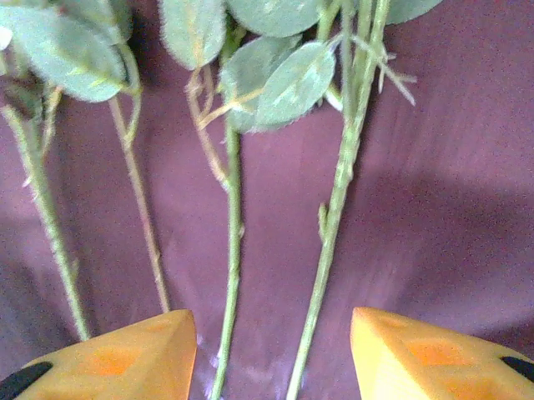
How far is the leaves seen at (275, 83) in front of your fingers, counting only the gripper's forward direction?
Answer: The leaves seen at (275, 83) is 1.8 in ahead.
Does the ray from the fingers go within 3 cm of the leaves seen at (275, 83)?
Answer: No
